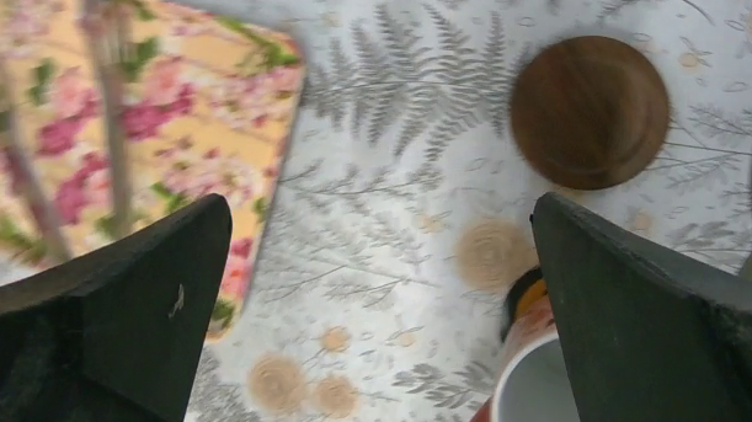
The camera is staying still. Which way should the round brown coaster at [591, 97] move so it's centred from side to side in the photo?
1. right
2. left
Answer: 2. left
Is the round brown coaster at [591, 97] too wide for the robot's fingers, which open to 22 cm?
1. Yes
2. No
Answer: 2. No
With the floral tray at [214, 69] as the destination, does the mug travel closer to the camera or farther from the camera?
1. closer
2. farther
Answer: 2. farther
